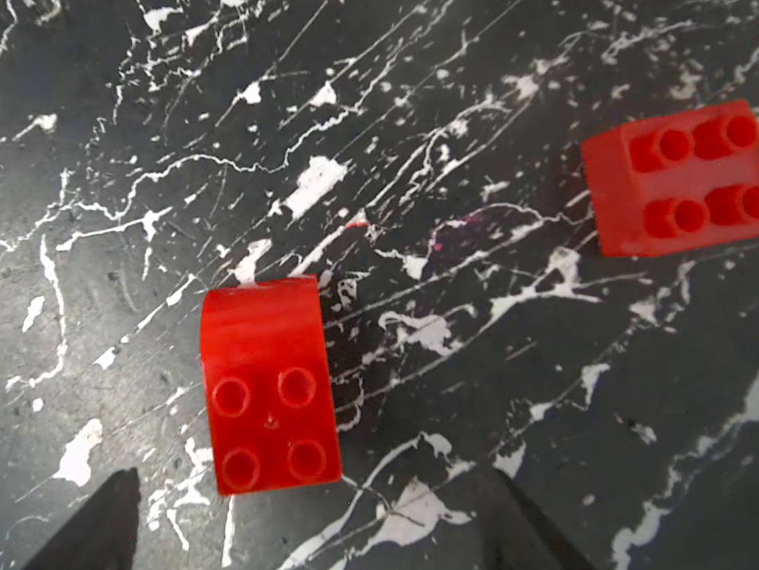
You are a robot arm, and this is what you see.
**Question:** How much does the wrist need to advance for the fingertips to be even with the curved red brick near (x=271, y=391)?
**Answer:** Approximately 1.0 cm.

